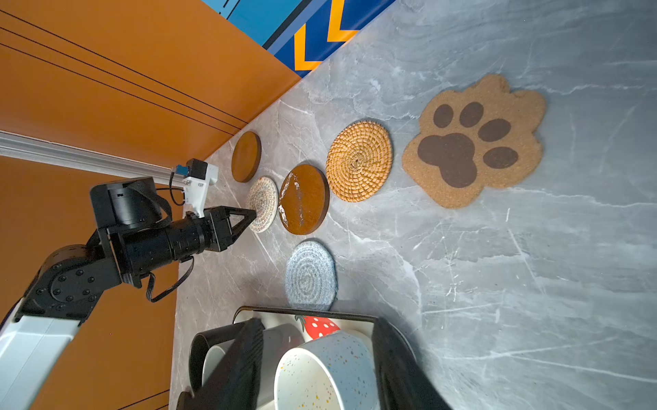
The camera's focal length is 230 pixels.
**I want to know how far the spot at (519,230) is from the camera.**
about 20.0 cm

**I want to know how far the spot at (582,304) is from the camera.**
about 17.1 cm

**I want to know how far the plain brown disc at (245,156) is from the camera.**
about 51.9 cm

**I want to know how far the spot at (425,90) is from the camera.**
about 27.4 cm

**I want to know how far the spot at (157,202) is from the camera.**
about 32.1 cm

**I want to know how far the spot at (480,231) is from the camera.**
about 21.8 cm

